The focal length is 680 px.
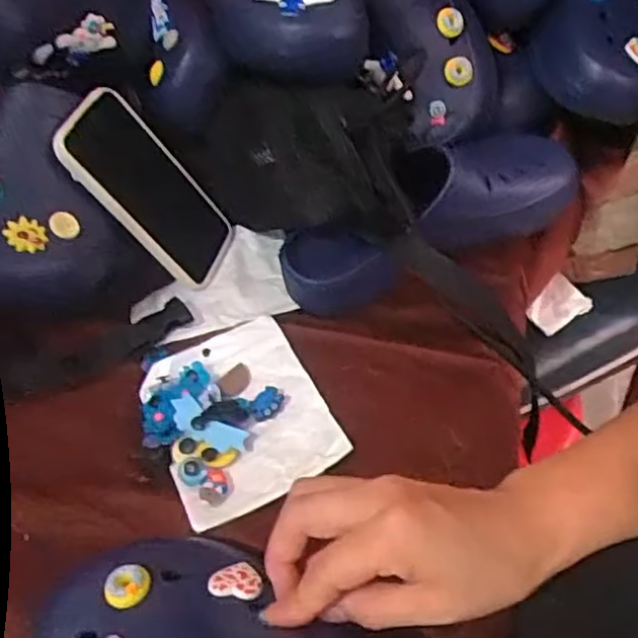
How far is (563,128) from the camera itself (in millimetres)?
668

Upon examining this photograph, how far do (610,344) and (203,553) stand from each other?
20.08 inches

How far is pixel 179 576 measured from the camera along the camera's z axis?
379 millimetres

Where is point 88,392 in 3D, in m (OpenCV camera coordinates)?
(-0.177, 0.057, 0.526)

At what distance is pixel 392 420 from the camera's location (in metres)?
0.482

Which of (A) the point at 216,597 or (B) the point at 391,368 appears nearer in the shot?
(A) the point at 216,597

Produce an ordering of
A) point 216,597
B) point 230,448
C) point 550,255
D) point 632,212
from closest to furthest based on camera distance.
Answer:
point 216,597, point 230,448, point 550,255, point 632,212

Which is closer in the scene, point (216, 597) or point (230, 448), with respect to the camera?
point (216, 597)

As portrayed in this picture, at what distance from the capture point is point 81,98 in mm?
524

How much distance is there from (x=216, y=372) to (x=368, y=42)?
0.913 feet

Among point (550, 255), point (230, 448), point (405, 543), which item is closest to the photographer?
point (405, 543)

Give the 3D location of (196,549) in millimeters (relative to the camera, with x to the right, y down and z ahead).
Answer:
(-72, 136, 403)

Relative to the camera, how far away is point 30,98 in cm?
50.4

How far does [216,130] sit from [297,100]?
9.2 centimetres

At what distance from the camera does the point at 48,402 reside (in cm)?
52.4

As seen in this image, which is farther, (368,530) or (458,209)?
(458,209)

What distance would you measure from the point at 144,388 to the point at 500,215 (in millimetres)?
311

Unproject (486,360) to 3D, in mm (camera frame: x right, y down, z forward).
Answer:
(123, 30, 503)

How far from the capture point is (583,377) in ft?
2.348

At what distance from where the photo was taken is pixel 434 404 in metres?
0.488

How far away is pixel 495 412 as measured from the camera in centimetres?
47.7

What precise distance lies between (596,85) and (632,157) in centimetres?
10.6

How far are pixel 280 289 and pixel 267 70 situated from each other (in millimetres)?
174
